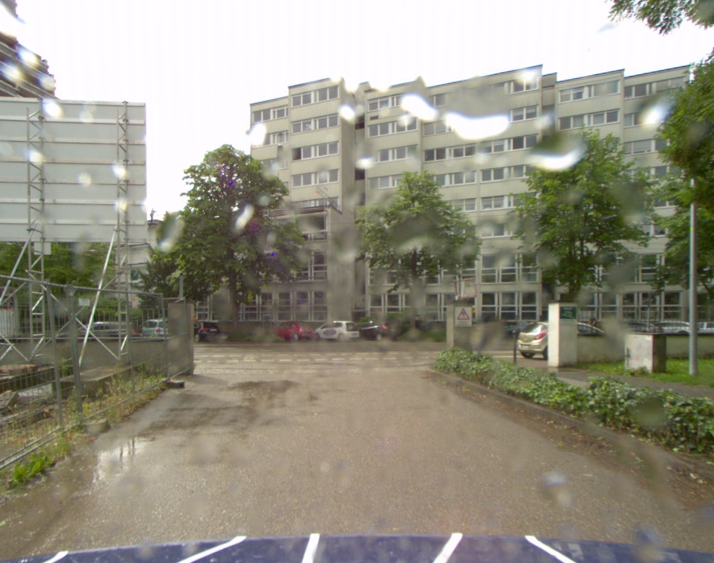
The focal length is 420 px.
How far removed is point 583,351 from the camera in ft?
40.3

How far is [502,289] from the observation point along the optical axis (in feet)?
141

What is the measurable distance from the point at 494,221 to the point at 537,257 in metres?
6.71

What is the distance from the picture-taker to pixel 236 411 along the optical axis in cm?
698

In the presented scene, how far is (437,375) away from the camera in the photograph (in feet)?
33.2

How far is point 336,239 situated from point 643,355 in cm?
3160

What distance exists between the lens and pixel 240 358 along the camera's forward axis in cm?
1747

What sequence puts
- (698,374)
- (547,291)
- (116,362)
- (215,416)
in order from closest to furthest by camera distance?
(215,416) < (116,362) < (698,374) < (547,291)

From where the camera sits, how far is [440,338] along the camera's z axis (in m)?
30.6

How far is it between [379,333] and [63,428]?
25.6 metres

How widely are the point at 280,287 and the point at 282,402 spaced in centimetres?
3278

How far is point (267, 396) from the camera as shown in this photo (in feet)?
27.5

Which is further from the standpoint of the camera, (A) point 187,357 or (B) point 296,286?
(B) point 296,286

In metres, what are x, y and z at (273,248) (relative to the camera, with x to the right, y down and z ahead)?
(-7.17, -2.70, 35.35)

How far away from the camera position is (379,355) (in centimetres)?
1846

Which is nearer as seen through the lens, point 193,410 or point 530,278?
point 193,410

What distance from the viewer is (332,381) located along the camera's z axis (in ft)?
33.7

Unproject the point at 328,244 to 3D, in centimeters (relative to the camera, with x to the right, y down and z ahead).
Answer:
(-282, -326, 3894)

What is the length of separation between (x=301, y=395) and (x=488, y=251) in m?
38.1

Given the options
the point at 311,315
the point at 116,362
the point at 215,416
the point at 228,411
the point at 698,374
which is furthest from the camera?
the point at 311,315

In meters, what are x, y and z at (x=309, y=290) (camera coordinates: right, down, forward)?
(-4.53, 0.88, 38.72)

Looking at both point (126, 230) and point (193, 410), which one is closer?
point (193, 410)

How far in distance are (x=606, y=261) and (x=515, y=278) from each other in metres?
8.49
